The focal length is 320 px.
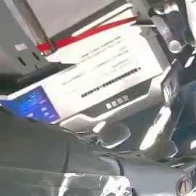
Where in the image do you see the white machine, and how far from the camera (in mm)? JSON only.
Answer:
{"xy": [101, 80], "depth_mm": 7175}

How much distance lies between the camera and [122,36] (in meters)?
6.78

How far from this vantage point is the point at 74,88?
739.2 cm

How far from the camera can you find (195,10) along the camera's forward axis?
6.224 feet

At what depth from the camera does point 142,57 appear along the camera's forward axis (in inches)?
269.49

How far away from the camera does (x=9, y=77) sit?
1391mm

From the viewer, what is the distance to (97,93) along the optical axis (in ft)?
23.88

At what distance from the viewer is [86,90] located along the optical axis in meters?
7.33
